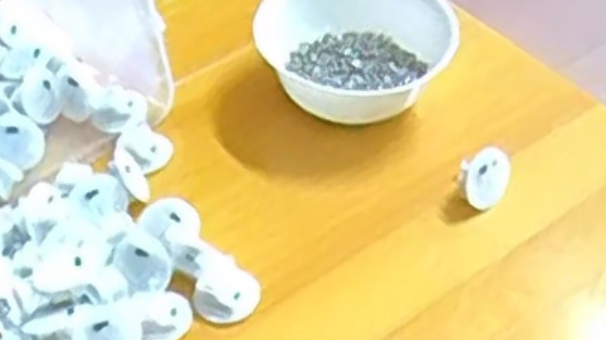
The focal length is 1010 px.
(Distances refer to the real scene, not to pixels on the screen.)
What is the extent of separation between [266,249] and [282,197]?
0.115ft

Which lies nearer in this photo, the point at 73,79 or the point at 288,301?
the point at 288,301

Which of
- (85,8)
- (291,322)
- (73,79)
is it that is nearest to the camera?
(291,322)

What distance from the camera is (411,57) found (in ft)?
2.02

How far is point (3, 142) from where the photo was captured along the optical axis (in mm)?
555

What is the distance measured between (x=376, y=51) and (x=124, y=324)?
0.24 m

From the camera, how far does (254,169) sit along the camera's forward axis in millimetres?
575

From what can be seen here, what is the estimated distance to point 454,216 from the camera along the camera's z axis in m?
0.55

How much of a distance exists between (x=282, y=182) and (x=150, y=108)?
92 mm

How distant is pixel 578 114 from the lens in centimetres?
60.6

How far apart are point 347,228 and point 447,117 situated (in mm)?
103

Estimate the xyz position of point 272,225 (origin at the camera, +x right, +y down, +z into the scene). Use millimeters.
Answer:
(-17, 30, 550)

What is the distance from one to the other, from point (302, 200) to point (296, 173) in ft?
0.07

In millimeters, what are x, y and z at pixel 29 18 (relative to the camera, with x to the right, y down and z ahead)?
(-174, -96, 635)

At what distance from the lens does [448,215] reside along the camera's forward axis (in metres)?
0.56

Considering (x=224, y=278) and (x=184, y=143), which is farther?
(x=184, y=143)

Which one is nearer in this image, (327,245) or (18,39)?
(327,245)

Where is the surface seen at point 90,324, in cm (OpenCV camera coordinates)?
(-10.2, 7.4, 48.2)

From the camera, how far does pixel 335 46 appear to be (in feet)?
2.06

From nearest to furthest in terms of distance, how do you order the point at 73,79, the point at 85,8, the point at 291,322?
the point at 291,322 < the point at 73,79 < the point at 85,8

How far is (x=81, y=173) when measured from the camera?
552 mm

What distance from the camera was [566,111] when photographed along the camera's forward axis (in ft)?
2.00

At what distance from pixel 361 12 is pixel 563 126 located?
0.453 feet
